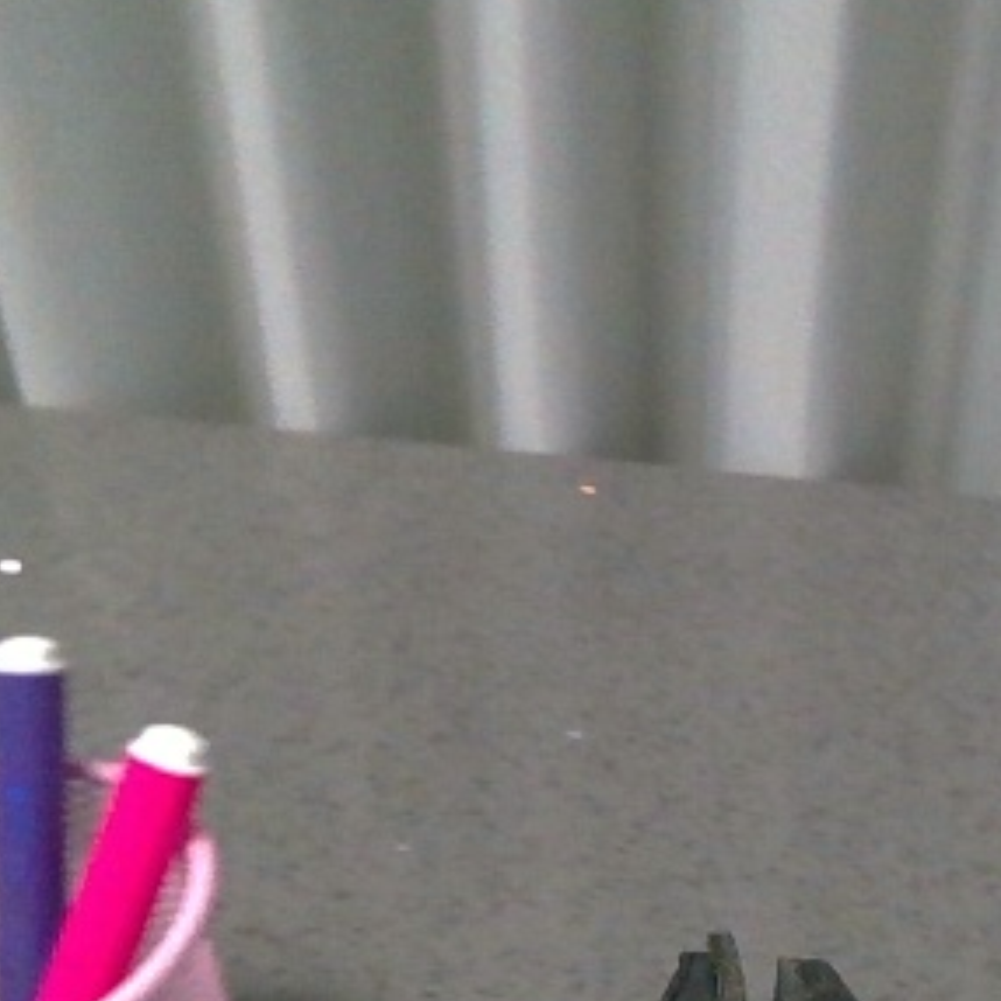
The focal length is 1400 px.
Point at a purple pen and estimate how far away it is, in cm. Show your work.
Location: (26, 677)
Opposite edges: (23, 638), (35, 991)
Size in the image = sqrt((35 - 23)**2 + (991 - 638)**2) = 353 px
Actual size ~ 7.1 cm
Depth = focal length * actual size / size in the image = 1400 * 7.1 / 353 = 28.2 cm
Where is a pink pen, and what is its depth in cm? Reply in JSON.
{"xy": [148, 813], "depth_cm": 25.9}
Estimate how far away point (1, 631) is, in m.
0.508
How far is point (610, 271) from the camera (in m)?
0.604
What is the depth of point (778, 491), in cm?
60.9
